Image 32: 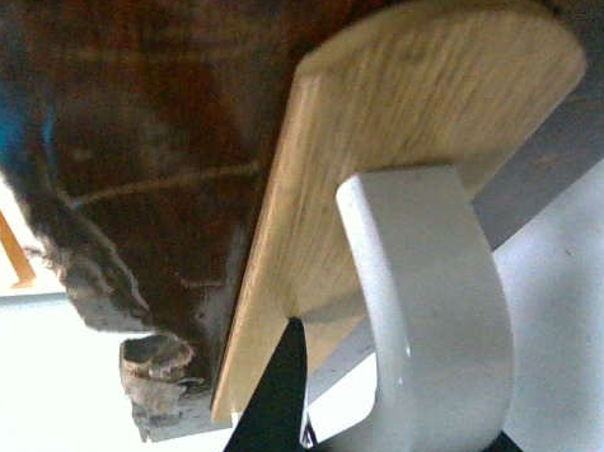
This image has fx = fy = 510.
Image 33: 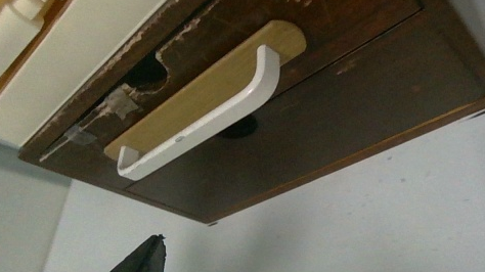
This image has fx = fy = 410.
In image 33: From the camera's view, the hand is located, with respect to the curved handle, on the right.
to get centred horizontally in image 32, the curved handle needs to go left.
